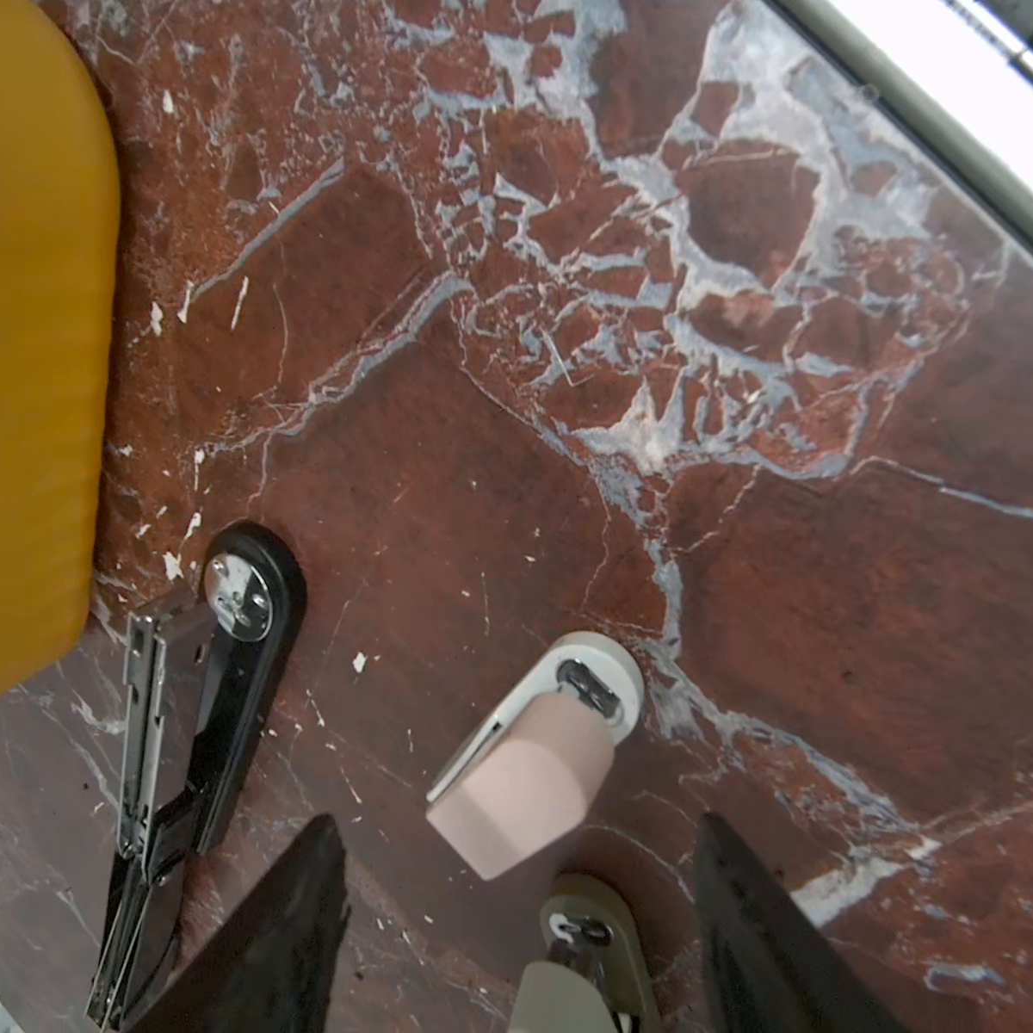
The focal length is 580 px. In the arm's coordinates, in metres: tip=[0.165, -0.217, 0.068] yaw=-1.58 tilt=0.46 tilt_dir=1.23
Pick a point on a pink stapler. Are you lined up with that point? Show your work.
Pink stapler: pixel (526, 778)
Where the gripper would land: (569, 741)
Gap right in the image ≈ -0.008 m
Gap up in the image ≈ -0.009 m
Image right, in the arm's axes = (cos(yaw), sin(yaw)) = (cos(-1.58), sin(-1.58)) = (-0.009, -1.000)
Image up, in the arm's axes = (-sin(yaw), cos(yaw)) = (1.000, -0.009)
Move = gap right × image right + gap up × image up = -0.008 × (-0.009, -1.000) + (-0.009) × (1.000, -0.009) = (-0.009, 0.008) m
Goal = tip + move = (0.165, -0.217) + (-0.009, 0.008) = (0.156, -0.209) m
Distance to move = √((-0.009)² + 0.008²) = 0.012 m
Lined up (within 0.02 m)? 0.012 < 0.02, so yes
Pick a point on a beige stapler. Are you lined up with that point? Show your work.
Beige stapler: pixel (584, 956)
Where the gripper would land: (569, 741)
Gap right in the image ≈ -0.001 m
Gap up in the image ≈ -0.085 m
Image right, in the arm's axes = (cos(yaw), sin(yaw)) = (cos(-1.58), sin(-1.58)) = (-0.009, -1.000)
Image up, in the arm's axes = (-sin(yaw), cos(yaw)) = (1.000, -0.009)
Move = gap right × image right + gap up × image up = -0.001 × (-0.009, -1.000) + (-0.085) × (1.000, -0.009) = (-0.085, 0.002) m
Goal = tip + move = (0.165, -0.217) + (-0.085, 0.002) = (0.080, -0.215) m
Distance to move = √((-0.085)² + 0.002²) = 0.085 m
Lined up (within 0.02 m)? 0.085 ≥ 0.02, so no
